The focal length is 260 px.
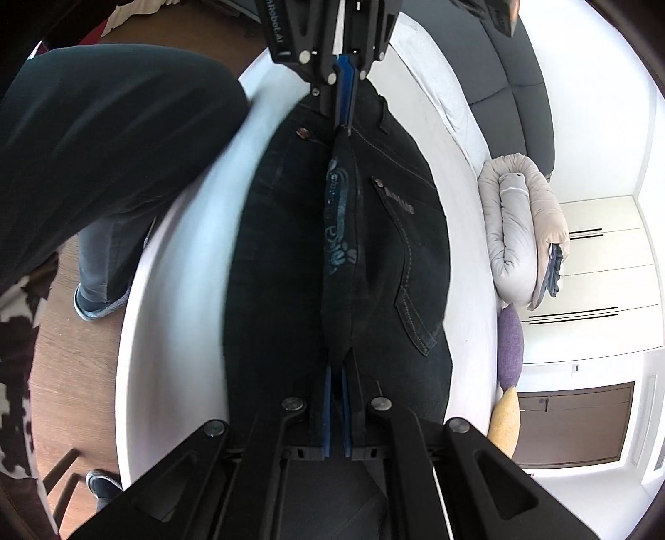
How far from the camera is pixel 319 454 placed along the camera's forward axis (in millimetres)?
68

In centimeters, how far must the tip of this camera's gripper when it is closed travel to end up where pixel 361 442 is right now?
6.4

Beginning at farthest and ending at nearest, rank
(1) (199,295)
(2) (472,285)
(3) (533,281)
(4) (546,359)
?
(4) (546,359) → (3) (533,281) → (2) (472,285) → (1) (199,295)

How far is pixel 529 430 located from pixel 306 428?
3435mm

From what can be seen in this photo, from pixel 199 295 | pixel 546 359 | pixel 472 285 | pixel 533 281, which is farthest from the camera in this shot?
pixel 546 359

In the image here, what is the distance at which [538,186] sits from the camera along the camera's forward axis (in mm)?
818

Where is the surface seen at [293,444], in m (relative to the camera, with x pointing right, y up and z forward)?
(-0.012, -0.050, 0.068)

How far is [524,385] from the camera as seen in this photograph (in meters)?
2.259

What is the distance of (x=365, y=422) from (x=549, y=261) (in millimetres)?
1248

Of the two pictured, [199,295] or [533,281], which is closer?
[199,295]

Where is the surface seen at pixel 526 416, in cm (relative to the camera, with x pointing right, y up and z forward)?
(232.0, -158.2, 209.0)

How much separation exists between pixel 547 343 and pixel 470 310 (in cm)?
247.7

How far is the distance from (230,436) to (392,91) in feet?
2.105

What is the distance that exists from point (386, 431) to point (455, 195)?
738 millimetres

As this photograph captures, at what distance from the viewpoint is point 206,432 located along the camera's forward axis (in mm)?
64

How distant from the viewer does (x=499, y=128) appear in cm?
112.1

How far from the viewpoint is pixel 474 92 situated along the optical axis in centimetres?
92.9

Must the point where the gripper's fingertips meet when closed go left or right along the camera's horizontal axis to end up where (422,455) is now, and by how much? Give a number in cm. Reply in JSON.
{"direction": "right", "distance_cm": 2.3}

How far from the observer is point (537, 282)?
0.974 metres

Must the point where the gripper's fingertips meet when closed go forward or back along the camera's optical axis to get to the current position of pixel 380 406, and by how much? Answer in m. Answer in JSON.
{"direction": "back", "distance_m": 0.049}

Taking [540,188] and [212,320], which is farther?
[540,188]

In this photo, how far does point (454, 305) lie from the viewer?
0.514 meters

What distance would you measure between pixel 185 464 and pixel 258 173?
167 millimetres

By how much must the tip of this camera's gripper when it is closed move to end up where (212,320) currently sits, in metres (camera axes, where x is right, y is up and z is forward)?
(-0.071, 0.016, 0.006)

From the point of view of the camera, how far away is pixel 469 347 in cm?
58.5

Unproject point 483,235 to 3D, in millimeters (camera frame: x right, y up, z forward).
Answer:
(614, 201, 902)

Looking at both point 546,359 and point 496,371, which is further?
point 546,359
